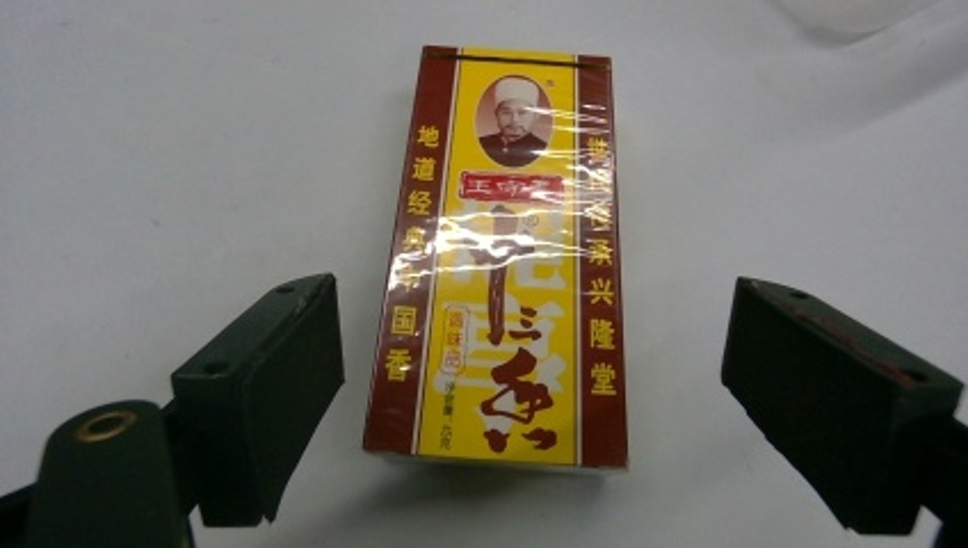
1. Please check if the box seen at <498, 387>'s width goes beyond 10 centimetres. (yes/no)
No
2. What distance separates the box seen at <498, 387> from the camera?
11.6 centimetres or so.
